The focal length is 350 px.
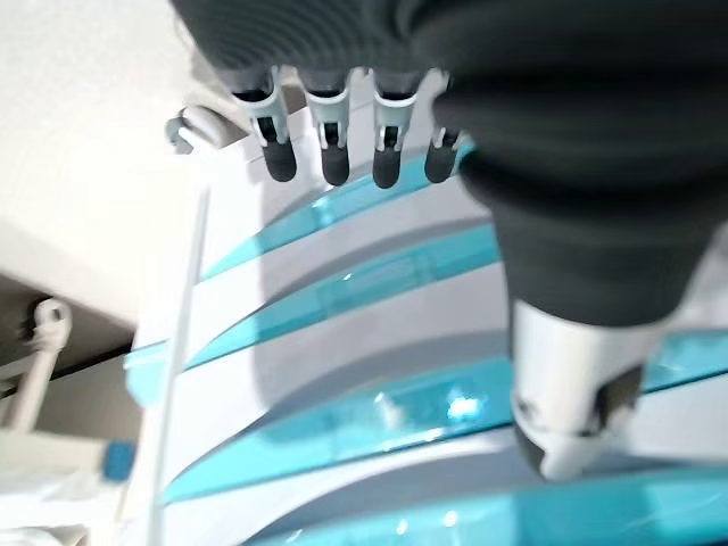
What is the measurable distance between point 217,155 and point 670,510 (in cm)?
66.0

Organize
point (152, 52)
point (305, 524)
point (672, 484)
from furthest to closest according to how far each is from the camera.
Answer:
point (152, 52)
point (305, 524)
point (672, 484)

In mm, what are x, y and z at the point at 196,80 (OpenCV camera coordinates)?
(-281, -377, 616)

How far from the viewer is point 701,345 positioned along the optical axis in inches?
7.09

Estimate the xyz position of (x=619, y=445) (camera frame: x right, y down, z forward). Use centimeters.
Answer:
(12.8, 7.3, 17.3)

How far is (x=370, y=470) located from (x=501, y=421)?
0.277 ft

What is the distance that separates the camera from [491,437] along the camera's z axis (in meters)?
0.20

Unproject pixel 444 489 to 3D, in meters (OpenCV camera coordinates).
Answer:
(0.047, 0.106, 0.195)

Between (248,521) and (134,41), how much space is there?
0.70m

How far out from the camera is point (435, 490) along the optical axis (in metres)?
0.20

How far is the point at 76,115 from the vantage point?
2.079 ft

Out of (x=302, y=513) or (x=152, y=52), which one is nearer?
(x=302, y=513)

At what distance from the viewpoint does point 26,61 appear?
1.844 ft

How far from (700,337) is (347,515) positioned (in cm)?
21.5

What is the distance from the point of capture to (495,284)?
241 millimetres

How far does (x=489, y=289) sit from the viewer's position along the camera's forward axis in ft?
0.79

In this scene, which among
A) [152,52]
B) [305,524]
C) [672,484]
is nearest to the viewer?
[672,484]

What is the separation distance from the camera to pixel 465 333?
0.23 meters

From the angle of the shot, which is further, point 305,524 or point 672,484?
point 305,524

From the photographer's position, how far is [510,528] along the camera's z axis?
17.3cm

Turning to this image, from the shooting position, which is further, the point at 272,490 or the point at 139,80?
the point at 139,80

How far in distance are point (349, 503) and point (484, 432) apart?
9.2 cm

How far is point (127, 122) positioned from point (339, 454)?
0.73 metres
